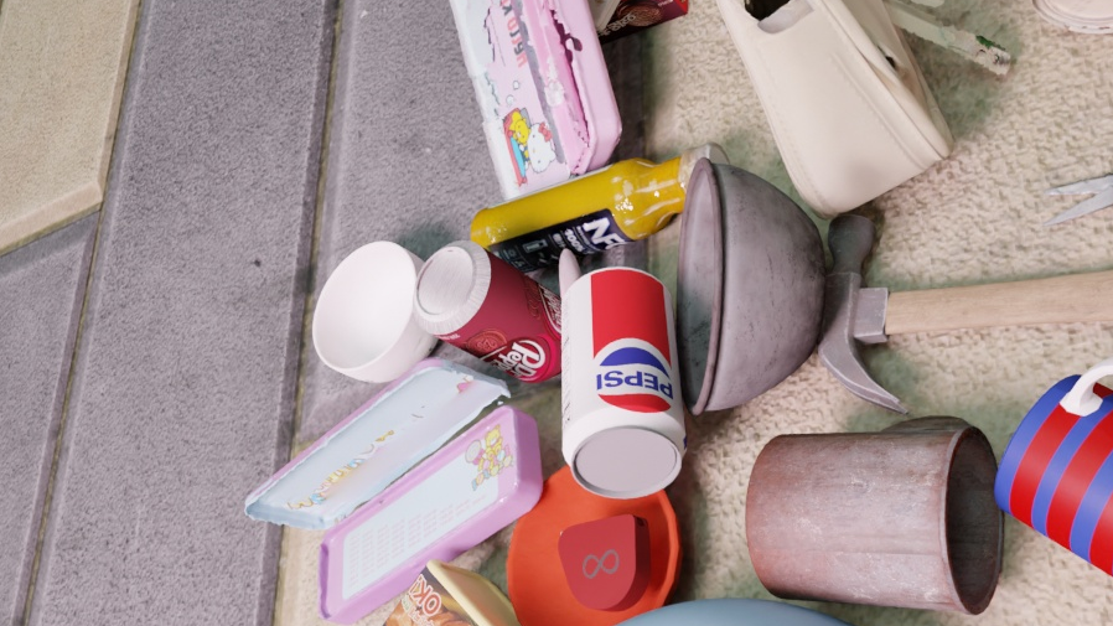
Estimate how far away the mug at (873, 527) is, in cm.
58.2
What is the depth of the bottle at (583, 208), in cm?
76.7
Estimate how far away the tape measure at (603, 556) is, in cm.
64.9
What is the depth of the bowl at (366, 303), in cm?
85.0
